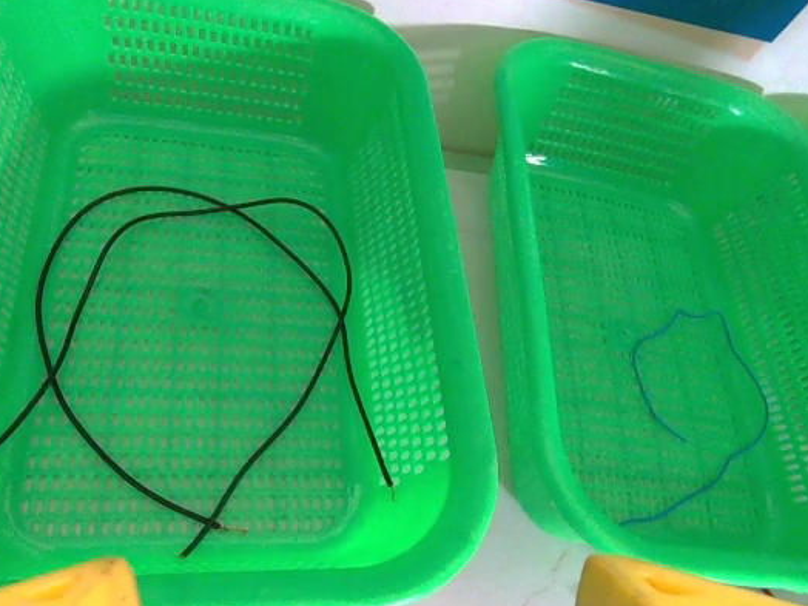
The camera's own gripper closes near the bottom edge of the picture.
<question>pointing at the green basket near (67, 97): required horizontal and vertical move</question>
<answer>189 mm left, 58 mm up</answer>
<question>From this vantage point, how far off is the green basket near (67, 97)?</question>
<answer>about 396 mm</answer>
